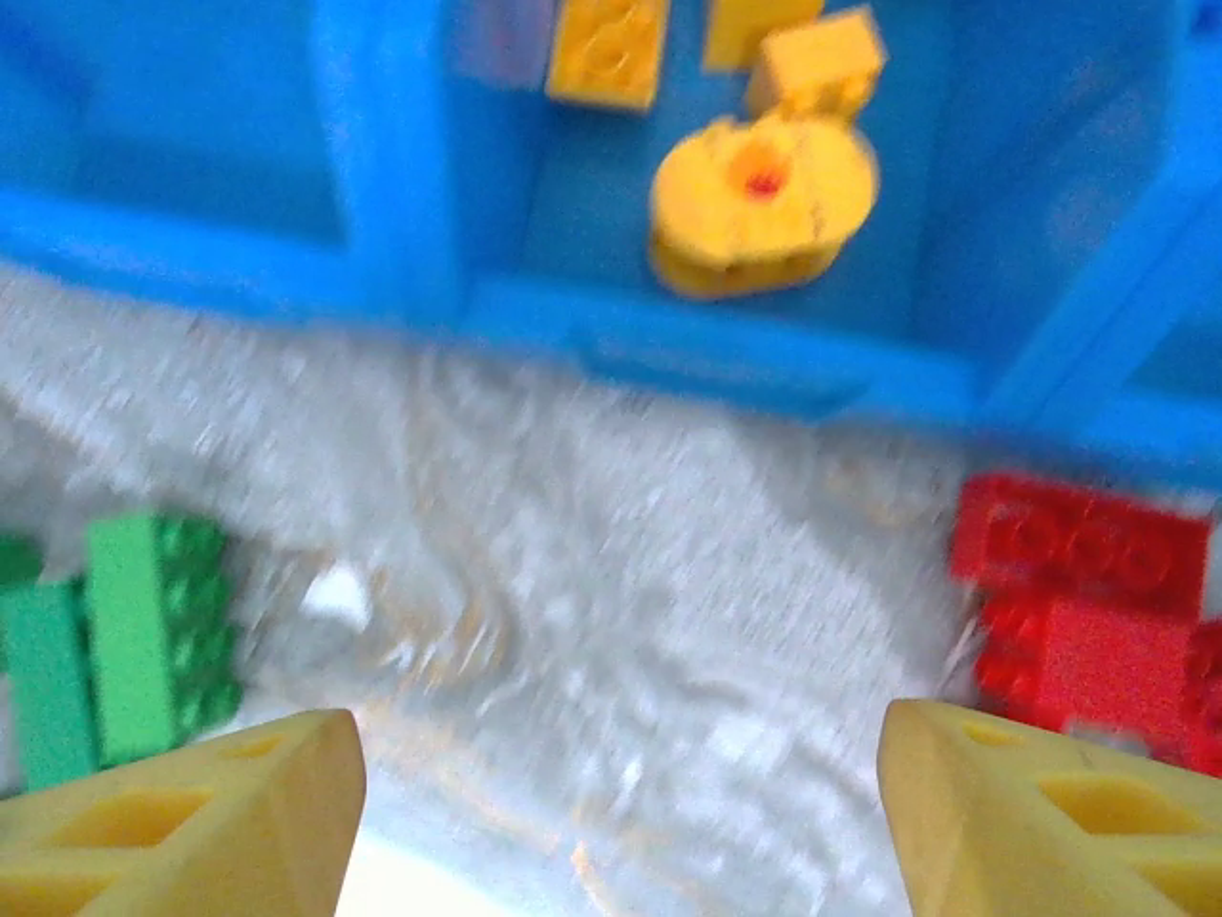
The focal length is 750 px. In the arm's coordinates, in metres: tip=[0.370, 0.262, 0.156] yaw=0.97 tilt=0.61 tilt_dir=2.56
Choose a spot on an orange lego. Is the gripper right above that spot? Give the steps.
Orange lego: at (816, 67)
Spot straight below the gripper: (627, 651)
Gap right in the picture ≈ 0.058 m
Gap up in the picture ≈ 0.166 m
Picture right, in the arm's axes = (cos(yaw), sin(yaw)) = (cos(0.97), sin(0.97)) = (0.565, 0.825)
Picture up, in the arm's axes = (-sin(yaw), cos(yaw)) = (-0.825, 0.565)
Move = gap right × picture right + gap up × picture up = 0.058 × (0.565, 0.825) + 0.166 × (-0.825, 0.565) = (-0.104, 0.142) m
Target = tip + move = (0.370, 0.262) + (-0.104, 0.142) = (0.266, 0.404) m
Distance to move = √((-0.104)² + 0.142²) = 0.176 m
Lined up (within 0.02 m)? 0.176 ≥ 0.02, so no
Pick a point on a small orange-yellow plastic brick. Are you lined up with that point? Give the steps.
Small orange-yellow plastic brick: at (608, 42)
Spot straight below the gripper: (627, 651)
Gap right in the picture ≈ -0.001 m
Gap up in the picture ≈ 0.182 m
Picture right, in the arm's axes = (cos(yaw), sin(yaw)) = (cos(0.97), sin(0.97)) = (0.565, 0.825)
Picture up, in the arm's axes = (-sin(yaw), cos(yaw)) = (-0.825, 0.565)
Move = gap right × picture right + gap up × picture up = -0.001 × (0.565, 0.825) + 0.182 × (-0.825, 0.565) = (-0.151, 0.102) m
Target = tip + move = (0.370, 0.262) + (-0.151, 0.102) = (0.219, 0.364) m
Distance to move = √((-0.151)² + 0.102²) = 0.182 m
Lined up (within 0.02 m)? 0.182 ≥ 0.02, so no
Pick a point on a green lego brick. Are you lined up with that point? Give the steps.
Green lego brick: at (159, 591)
Spot straight below the gripper: (627, 651)
Gap right in the picture ≈ -0.126 m
Gap up in the picture ≈ 0.021 m
Picture right, in the arm's axes = (cos(yaw), sin(yaw)) = (cos(0.97), sin(0.97)) = (0.565, 0.825)
Picture up, in the arm's axes = (-sin(yaw), cos(yaw)) = (-0.825, 0.565)
Move = gap right × picture right + gap up × picture up = -0.126 × (0.565, 0.825) + 0.021 × (-0.825, 0.565) = (-0.089, -0.092) m
Target = tip + move = (0.370, 0.262) + (-0.089, -0.092) = (0.281, 0.170) m
Distance to move = √((-0.089)² + (-0.092)²) = 0.128 m
Lined up (within 0.02 m)? 0.128 ≥ 0.02, so no
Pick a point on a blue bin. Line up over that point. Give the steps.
Blue bin: at (294, 161)
Spot straight below the gripper: (627, 651)
Gap right in the picture ≈ -0.106 m
Gap up in the picture ≈ 0.160 m
Picture right, in the arm's axes = (cos(yaw), sin(yaw)) = (cos(0.97), sin(0.97)) = (0.565, 0.825)
Picture up, in the arm's axes = (-sin(yaw), cos(yaw)) = (-0.825, 0.565)
Move = gap right × picture right + gap up × picture up = -0.106 × (0.565, 0.825) + 0.160 × (-0.825, 0.565) = (-0.192, 0.003) m
Target = tip + move = (0.370, 0.262) + (-0.192, 0.003) = (0.178, 0.265) m
Distance to move = √((-0.192)² + 0.003²) = 0.192 m
Lined up before moving (within 0.02 m)? 0.192 ≥ 0.02, so no
